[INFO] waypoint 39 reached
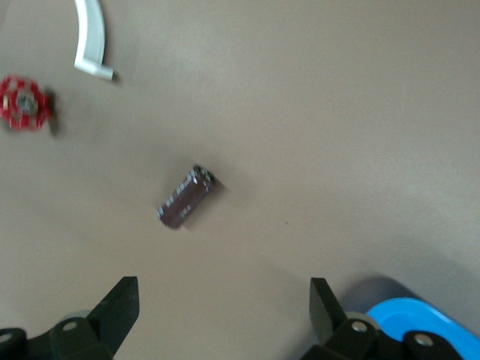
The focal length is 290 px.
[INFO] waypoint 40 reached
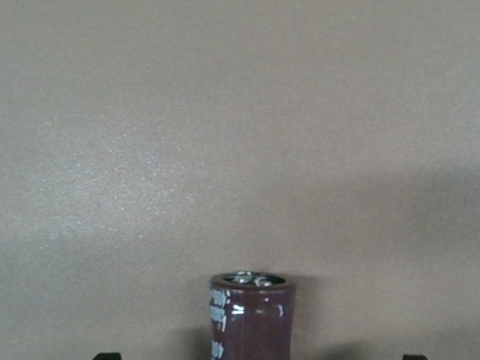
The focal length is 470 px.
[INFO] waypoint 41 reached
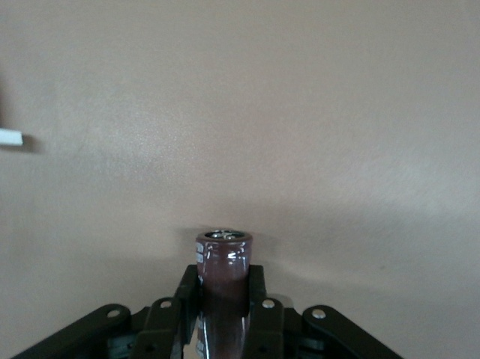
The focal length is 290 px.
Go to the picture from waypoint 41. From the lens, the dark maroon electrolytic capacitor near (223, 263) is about 13.6cm away.
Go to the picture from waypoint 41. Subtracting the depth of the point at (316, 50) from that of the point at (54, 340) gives -7.8cm.
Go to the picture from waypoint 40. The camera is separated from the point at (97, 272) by 18.5cm.
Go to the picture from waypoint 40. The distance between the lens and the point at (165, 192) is 18.1cm.
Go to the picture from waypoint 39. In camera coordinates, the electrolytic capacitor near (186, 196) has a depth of 26.8cm.
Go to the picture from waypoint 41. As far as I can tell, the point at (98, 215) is 17.3cm from the camera.
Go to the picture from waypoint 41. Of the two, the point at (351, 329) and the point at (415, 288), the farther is the point at (415, 288).
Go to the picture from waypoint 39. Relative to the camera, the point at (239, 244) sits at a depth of 29.8cm.
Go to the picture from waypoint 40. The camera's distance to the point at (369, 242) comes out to 16.7cm.
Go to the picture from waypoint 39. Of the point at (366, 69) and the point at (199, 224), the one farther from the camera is the point at (199, 224).
